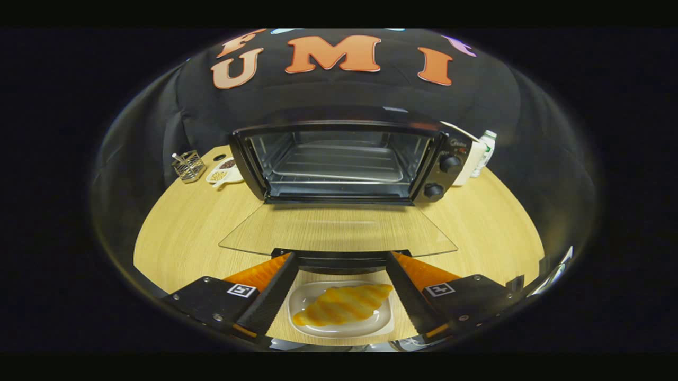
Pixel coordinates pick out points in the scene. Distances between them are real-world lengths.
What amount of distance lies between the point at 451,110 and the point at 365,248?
2.526 ft

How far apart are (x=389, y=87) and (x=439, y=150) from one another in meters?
0.523

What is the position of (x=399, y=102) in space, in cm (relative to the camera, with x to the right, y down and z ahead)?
(22.8, -44.5, 58.1)

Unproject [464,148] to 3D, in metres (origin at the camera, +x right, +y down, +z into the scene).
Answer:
(0.187, -0.087, 0.210)

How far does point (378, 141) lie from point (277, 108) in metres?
0.500

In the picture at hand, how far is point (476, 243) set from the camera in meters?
0.261

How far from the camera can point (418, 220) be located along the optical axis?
0.305m

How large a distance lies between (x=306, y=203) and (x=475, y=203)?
399mm

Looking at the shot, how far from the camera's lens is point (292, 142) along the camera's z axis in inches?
15.89

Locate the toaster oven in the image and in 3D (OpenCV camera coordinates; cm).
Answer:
[339,159], at (-0.8, -9.1, 35.0)

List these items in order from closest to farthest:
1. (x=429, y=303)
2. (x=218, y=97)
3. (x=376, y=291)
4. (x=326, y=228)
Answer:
(x=429, y=303)
(x=376, y=291)
(x=326, y=228)
(x=218, y=97)

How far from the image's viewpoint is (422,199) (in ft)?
0.941

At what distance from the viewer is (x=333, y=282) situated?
0.704ft

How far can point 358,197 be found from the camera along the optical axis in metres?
0.307

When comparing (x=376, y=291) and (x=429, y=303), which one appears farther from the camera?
(x=376, y=291)

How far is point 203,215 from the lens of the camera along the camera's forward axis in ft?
1.021

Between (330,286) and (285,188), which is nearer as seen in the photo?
(330,286)

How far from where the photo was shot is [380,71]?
1.560 feet
